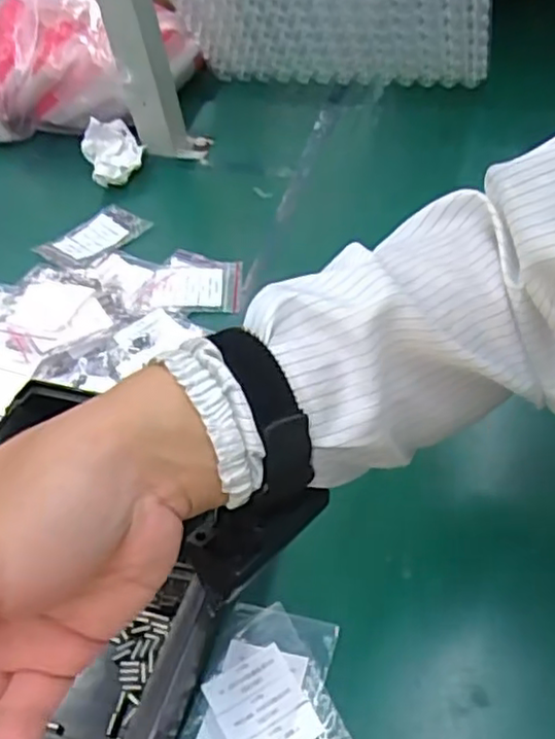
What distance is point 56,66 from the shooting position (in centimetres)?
76.1

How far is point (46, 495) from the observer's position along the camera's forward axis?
0.740 feet

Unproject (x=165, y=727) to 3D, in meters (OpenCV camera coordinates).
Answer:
(-0.065, 0.207, 0.393)

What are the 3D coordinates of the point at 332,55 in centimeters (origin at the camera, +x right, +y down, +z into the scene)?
(6.1, -33.9, 77.3)

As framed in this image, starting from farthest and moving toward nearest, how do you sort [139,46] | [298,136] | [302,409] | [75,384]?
[298,136], [139,46], [75,384], [302,409]

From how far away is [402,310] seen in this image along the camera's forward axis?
291mm

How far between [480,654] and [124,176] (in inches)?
23.37

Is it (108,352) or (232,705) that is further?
(108,352)

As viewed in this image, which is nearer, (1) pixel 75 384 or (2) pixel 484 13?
(1) pixel 75 384

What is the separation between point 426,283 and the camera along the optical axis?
12.47 inches

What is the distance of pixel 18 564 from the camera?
215 millimetres

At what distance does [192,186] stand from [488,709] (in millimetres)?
591

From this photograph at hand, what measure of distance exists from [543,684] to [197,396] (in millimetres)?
274

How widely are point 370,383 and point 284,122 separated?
2.052ft

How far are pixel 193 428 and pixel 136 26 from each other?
1.949 ft

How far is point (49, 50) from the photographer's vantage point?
0.787 meters

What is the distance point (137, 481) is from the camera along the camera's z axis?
24.5cm

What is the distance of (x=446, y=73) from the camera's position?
75.4cm

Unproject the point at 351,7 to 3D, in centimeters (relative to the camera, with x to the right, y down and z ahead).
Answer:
(7.4, -34.9, 69.4)

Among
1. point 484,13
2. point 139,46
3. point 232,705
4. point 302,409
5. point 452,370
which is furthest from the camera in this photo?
point 139,46

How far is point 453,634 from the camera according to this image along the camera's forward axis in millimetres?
403

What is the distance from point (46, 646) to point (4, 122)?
0.724 meters
